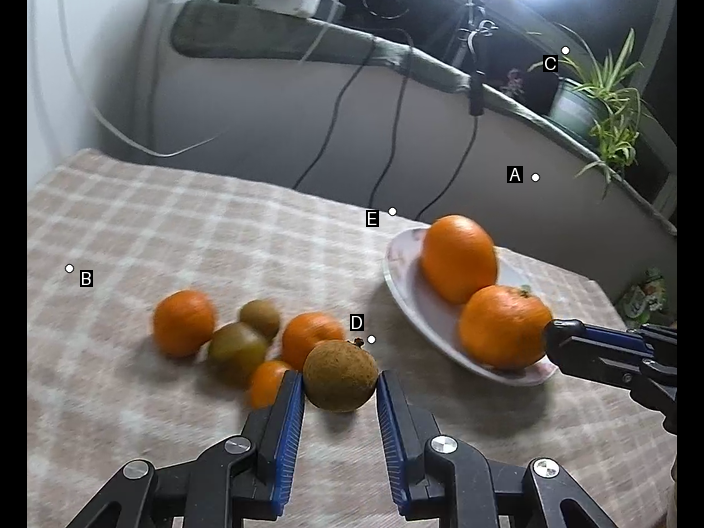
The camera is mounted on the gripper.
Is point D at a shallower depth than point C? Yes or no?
yes

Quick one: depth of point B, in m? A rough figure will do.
0.18

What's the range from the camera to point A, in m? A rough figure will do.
0.53

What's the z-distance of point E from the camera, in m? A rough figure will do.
0.55

